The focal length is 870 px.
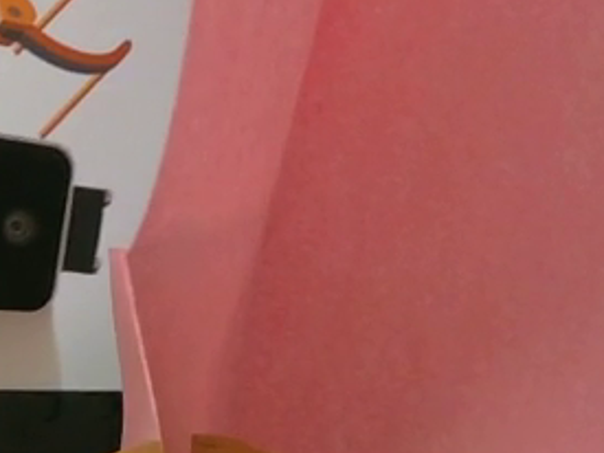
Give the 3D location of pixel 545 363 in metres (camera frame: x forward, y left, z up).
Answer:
(0.140, -0.037, -0.021)

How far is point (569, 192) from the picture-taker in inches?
5.62

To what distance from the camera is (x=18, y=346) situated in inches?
8.18

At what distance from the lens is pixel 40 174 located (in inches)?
8.00

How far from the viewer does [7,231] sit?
0.658 feet

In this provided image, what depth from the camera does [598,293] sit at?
0.142m

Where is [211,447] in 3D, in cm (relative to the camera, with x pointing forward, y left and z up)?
(8.9, 0.9, -2.2)

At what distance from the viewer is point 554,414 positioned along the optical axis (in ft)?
0.457

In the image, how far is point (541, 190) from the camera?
142 mm

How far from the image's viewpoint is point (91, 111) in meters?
0.657

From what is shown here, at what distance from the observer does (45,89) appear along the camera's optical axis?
0.642 meters
